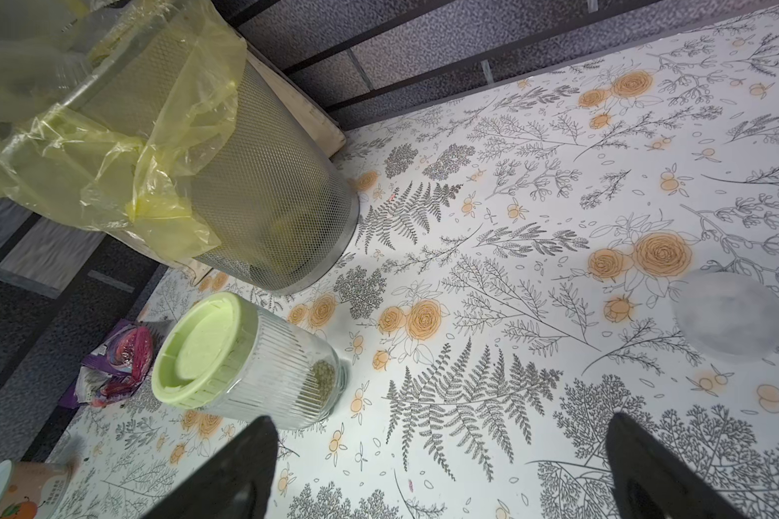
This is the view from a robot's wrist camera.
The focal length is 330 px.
- If the hand sits mid-frame, which side of it, left or right, has less room to spare because of the lime-green lid?
- left
- To keep the lime-lidded jar in view, which half of the photo should you cover, the left or right?
- right
- Would nudging the lime-lidded jar a little to the right in the camera's view make the gap between the lime-lidded jar and the gripper smaller or larger?
- smaller
